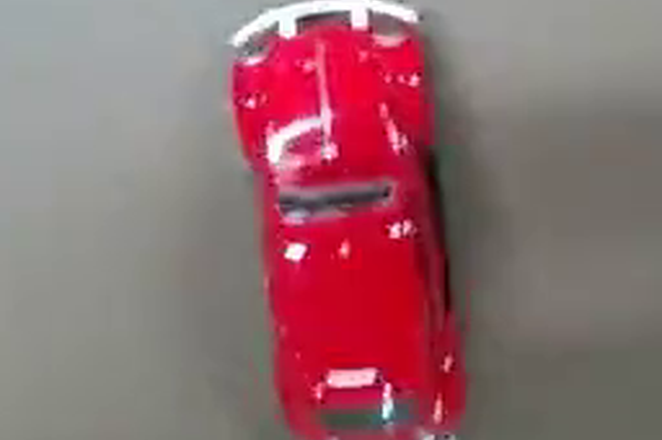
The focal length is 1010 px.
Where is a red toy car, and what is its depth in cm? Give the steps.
Pixel: (334, 110)
Edges: (266, 253), (440, 228)
Size in the image = √((440 − 266)² + (253 − 228)²) = 176 px
Actual size ≈ 3.9 cm
Distance = focal length × actual size ÷ size in the image = 1010 × 3.9 ÷ 176 = 22.4 cm
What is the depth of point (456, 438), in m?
0.25
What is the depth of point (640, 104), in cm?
23.5
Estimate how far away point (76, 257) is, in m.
0.25
